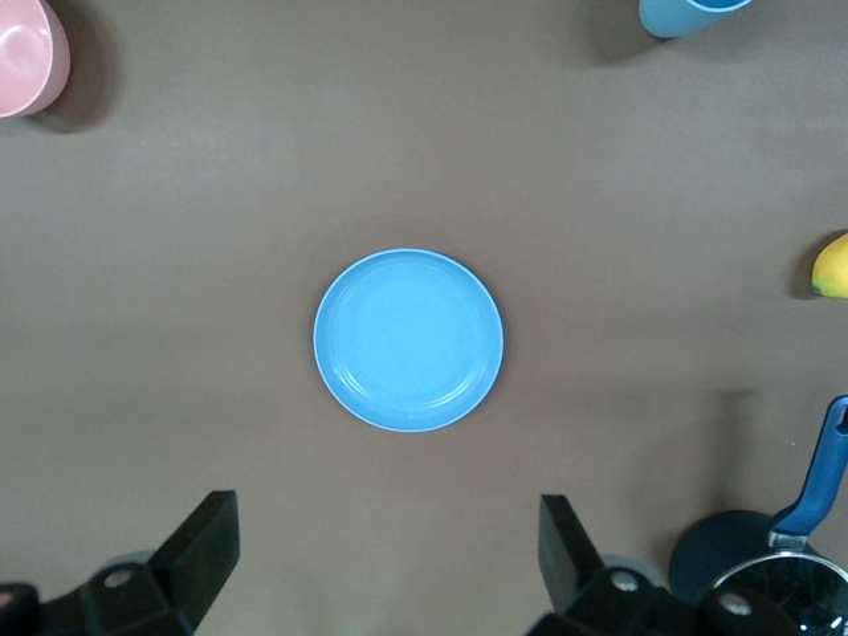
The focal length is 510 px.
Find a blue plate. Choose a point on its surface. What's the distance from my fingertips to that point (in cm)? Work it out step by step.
Where the fingertips would meet: at (393, 506), depth ~ 16.4 cm
Blue plate: at (408, 341), depth ~ 55.6 cm
Forward = object depth - fingertip depth = 55.6 - 16.4 = 39.2 cm
Right of the fingertips ~ -0.9 cm
Down from the fingertips ~ -3.7 cm
Straight-line distance = sqrt(forward**2 + right**2 + down**2) = sqrt(39.2**2 + (-0.9)**2 + (-3.7)**2) = 39.4 cm
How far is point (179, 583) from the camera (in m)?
0.115
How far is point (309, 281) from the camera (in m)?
0.553
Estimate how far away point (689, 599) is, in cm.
55.6
